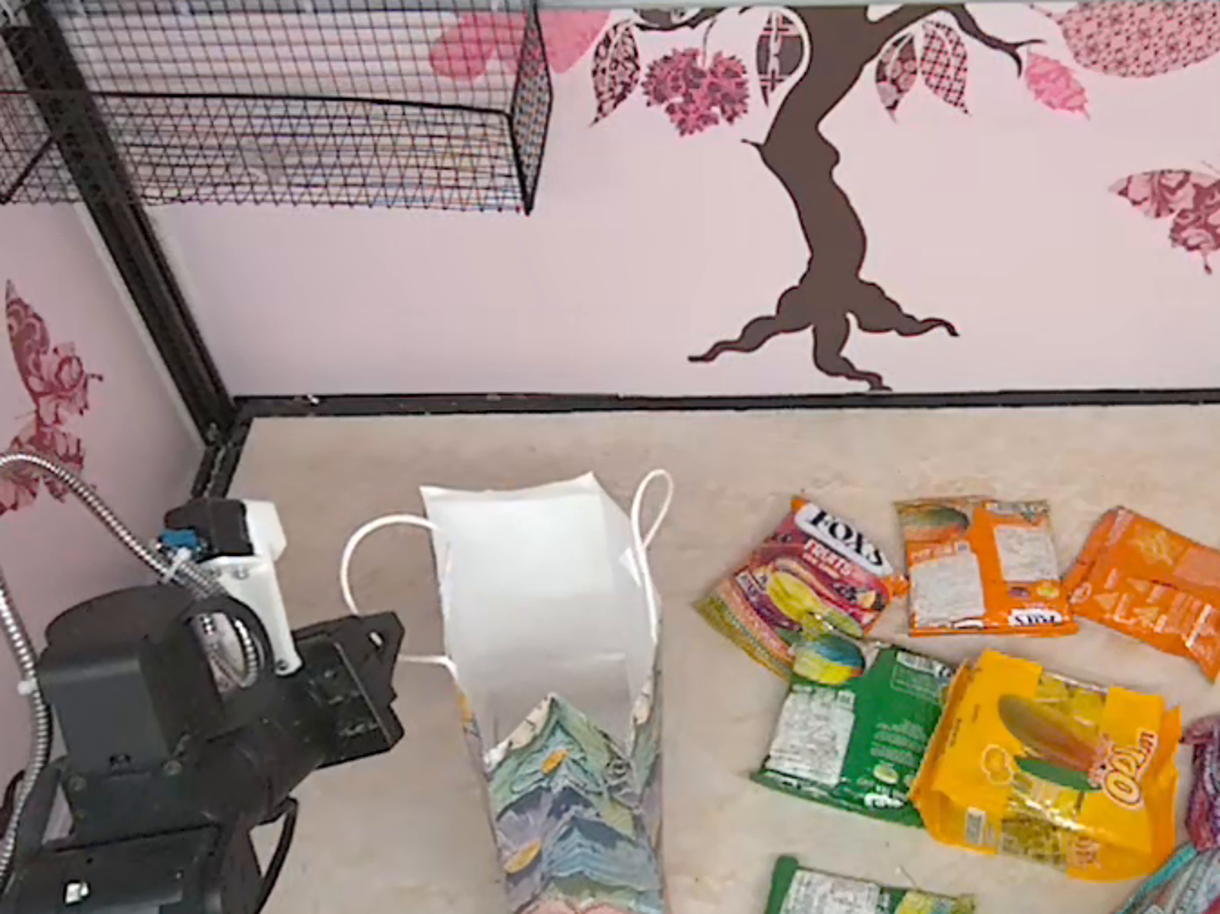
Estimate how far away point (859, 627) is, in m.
1.04
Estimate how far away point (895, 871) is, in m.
0.94
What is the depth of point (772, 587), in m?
1.05
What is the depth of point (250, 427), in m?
1.22
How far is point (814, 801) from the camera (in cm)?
94.7
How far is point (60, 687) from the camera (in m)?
0.51
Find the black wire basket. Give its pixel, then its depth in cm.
(376, 89), 81.0 cm
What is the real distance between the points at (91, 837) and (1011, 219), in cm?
87.5
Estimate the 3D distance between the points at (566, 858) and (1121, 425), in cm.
67.8
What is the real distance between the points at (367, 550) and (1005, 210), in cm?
66.9
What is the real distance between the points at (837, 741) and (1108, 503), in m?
0.36
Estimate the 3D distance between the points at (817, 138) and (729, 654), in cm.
43.0
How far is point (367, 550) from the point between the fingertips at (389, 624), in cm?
5.6
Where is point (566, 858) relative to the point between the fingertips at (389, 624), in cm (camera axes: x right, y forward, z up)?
8.7, 7.9, -15.3
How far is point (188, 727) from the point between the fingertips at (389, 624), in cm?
19.8
